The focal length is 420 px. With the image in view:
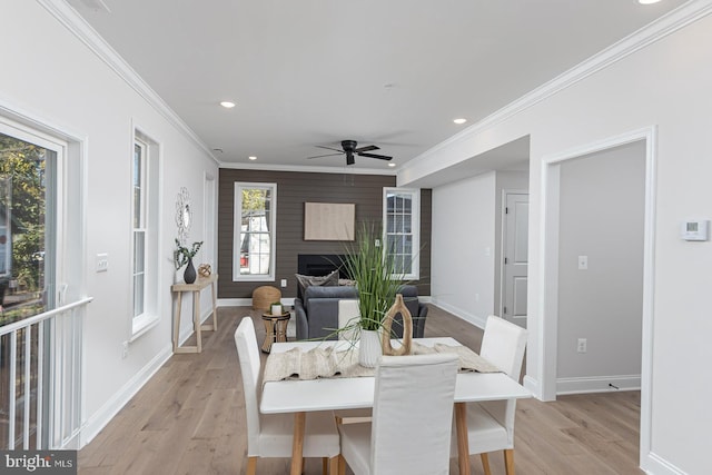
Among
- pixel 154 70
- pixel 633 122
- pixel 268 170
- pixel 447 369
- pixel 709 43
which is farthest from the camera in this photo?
pixel 268 170

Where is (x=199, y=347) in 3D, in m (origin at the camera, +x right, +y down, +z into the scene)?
(-1.83, 1.29, 4.86)

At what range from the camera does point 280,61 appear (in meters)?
3.09

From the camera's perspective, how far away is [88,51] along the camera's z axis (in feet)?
8.84

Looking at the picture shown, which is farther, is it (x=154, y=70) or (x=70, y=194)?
(x=154, y=70)

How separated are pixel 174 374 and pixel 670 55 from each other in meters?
4.68

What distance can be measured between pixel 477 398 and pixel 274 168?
22.2 ft

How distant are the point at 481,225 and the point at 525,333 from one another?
4430mm

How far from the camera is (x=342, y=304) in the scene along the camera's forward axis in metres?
2.93

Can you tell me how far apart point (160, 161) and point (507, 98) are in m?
3.44

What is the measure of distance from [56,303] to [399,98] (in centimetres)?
313

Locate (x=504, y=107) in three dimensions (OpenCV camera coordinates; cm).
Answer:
(146, -128, 409)

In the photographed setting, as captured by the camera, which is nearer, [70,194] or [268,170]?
[70,194]

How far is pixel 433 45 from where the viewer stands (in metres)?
2.79

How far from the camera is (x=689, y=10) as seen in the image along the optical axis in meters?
2.26

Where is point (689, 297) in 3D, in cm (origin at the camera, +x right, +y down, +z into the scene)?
(184, 33, 229)

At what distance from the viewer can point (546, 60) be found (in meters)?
3.00

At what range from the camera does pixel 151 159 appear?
4.16m

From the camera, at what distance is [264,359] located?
457 centimetres

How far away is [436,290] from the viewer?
830 centimetres

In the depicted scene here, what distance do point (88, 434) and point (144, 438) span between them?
35cm

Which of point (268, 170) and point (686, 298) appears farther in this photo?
point (268, 170)

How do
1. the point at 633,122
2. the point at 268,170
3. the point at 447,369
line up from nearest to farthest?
the point at 447,369 → the point at 633,122 → the point at 268,170
